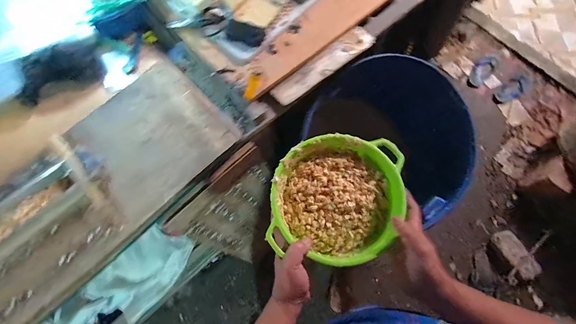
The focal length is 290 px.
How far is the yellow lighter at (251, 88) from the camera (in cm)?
73.2
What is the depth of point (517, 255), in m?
1.296
